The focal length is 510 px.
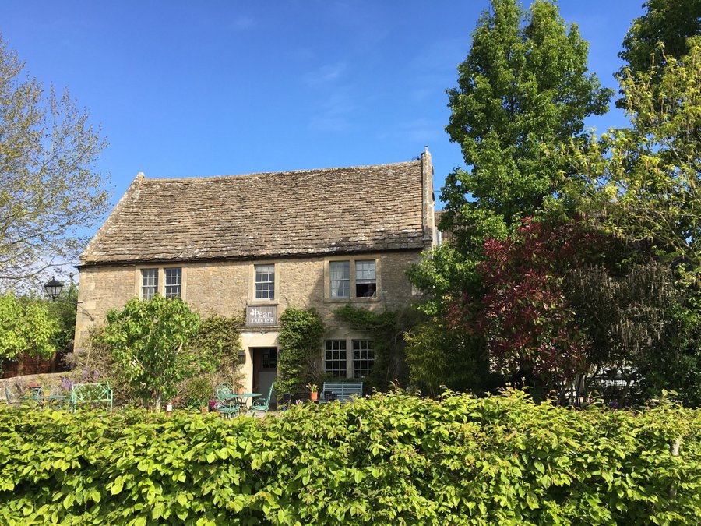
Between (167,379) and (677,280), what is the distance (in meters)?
10.9

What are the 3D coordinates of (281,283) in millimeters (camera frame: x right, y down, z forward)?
(-2601, 764, 19328)

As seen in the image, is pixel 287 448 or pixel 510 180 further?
pixel 510 180

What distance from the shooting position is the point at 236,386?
18.6 meters

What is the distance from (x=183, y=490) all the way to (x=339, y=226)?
51.4 feet

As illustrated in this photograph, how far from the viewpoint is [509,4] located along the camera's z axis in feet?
50.1

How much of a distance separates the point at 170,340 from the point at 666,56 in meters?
13.0

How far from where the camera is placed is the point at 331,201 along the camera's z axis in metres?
21.7

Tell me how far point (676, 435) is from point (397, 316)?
1323 cm

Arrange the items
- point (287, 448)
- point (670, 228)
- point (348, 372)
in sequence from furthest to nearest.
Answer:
point (348, 372) > point (670, 228) > point (287, 448)

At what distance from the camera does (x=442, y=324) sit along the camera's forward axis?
44.2 feet

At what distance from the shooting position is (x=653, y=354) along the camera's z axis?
991cm

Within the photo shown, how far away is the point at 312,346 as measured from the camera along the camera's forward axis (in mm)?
18438

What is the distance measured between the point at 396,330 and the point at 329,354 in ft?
8.78

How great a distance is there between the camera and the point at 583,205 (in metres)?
11.0

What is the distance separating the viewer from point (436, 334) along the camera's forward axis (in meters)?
13.9

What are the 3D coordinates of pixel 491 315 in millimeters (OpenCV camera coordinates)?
(3187, 1194, 11547)

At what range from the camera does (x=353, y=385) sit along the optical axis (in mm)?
17328

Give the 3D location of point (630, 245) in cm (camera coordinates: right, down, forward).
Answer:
(615, -38, 1126)

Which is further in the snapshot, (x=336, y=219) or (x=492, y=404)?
(x=336, y=219)

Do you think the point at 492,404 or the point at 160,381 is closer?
the point at 492,404

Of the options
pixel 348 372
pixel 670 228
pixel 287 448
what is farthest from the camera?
pixel 348 372

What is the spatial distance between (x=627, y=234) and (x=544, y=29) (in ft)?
24.6
